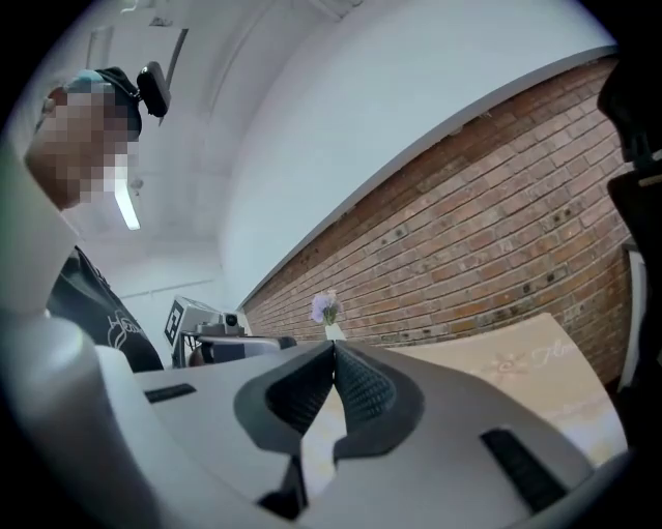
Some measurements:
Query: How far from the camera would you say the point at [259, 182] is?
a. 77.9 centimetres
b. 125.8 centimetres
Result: b
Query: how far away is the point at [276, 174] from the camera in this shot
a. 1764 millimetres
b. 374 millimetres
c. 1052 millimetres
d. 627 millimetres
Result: c
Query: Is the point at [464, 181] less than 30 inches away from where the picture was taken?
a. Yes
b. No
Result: a
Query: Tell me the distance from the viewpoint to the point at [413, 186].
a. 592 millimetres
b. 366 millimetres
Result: a
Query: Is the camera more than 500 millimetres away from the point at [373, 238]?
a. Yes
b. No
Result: a
